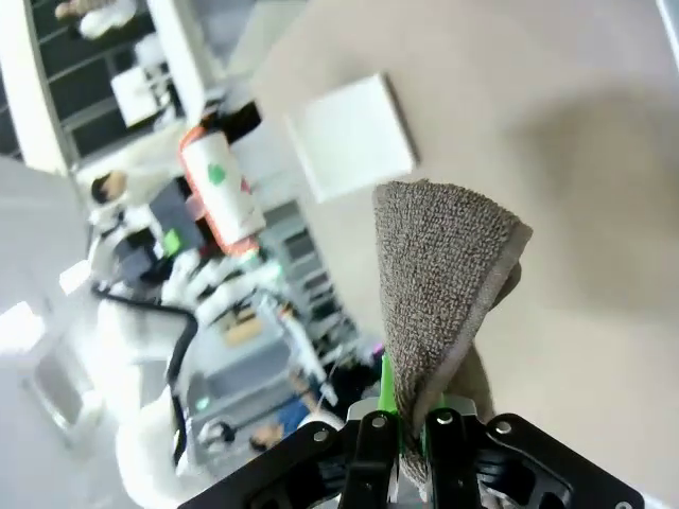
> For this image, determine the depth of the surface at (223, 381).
Estimated at 547.1 cm.
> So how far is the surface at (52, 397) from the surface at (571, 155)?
Roughly 306.6 cm in a straight line.
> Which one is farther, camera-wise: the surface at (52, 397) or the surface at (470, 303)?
It's the surface at (52, 397).
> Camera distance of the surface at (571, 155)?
Roughly 22.5 cm from the viewpoint.
